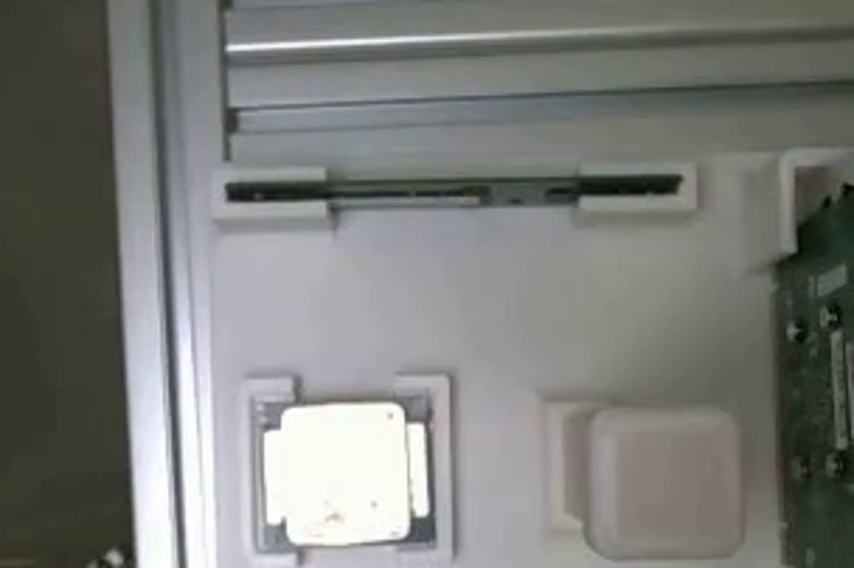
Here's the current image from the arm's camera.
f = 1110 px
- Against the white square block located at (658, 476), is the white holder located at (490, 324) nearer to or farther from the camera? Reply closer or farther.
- farther
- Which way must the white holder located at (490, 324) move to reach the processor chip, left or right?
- left
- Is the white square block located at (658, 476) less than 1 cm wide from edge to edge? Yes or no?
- no
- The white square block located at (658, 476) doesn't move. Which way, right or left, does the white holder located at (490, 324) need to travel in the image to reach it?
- right
